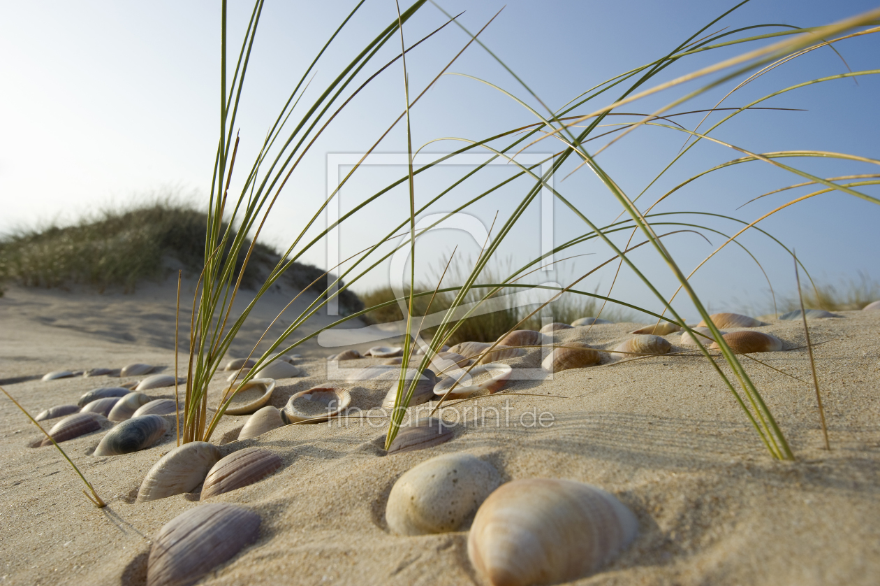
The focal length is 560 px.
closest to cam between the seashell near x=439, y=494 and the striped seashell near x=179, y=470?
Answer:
seashell
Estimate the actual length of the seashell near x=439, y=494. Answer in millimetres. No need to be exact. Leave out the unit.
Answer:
41
